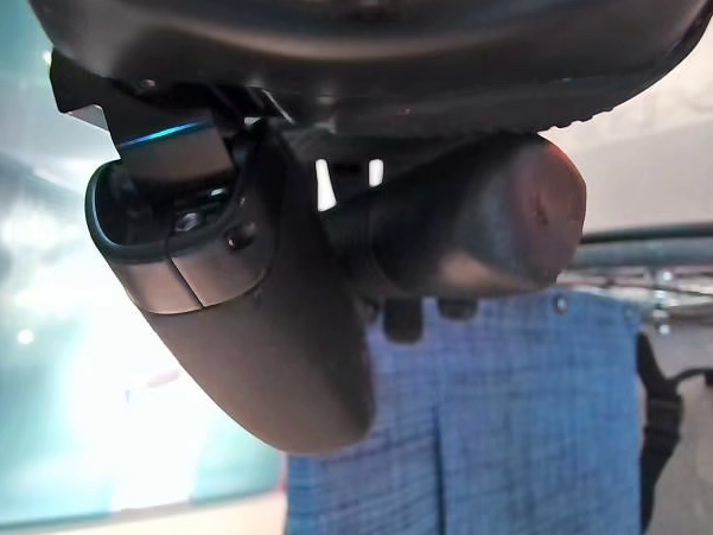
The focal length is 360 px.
Query: How far away from the viewer does the spot at column 222, row 278 sit, in cm?
Result: 6.6
Query: Order the spot at column 300, row 401 and the spot at column 482, row 123 by distance to the camera: which is closest?
Result: spot at column 482, row 123
Query: depth of the spot at column 384, row 174
I need it in cm.
Result: 10.0
Query: How far is the spot at column 522, row 126 from me, looking through this camera, in cm?
Result: 6.6
Query: Tell me the distance between the camera and the spot at column 114, row 203. I need it in cm.
Result: 6.4
Query: How far does the spot at column 120, row 176 lie from the point of view of this shot, in cm?
Result: 6.4
Query: Please determine how far apart the spot at column 522, row 126 and the spot at column 222, row 278 are. I need it in cm.
Result: 6.1
